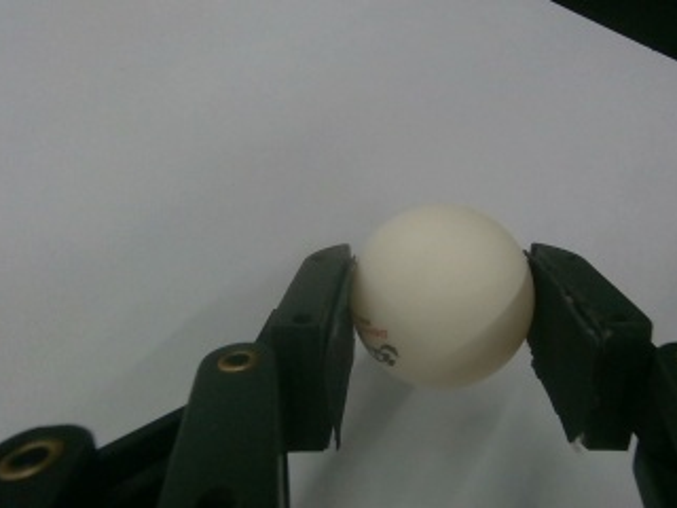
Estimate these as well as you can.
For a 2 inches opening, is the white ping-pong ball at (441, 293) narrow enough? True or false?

true

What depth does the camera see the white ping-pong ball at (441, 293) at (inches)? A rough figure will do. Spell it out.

three inches

